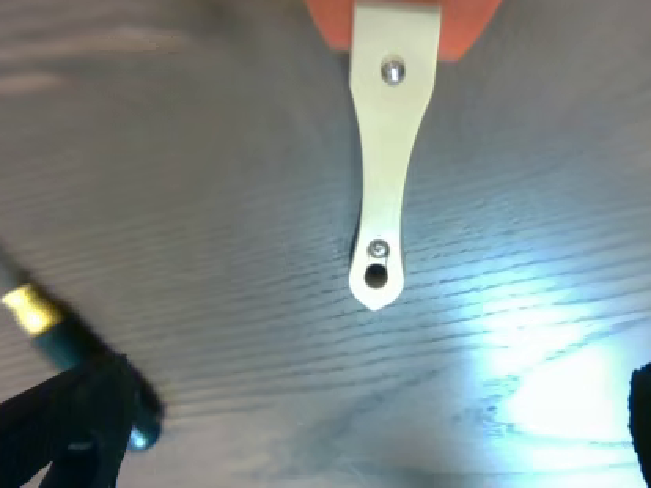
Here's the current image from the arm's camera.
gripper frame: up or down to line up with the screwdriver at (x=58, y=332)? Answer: Down.
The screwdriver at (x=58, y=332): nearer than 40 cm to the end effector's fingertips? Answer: Yep.
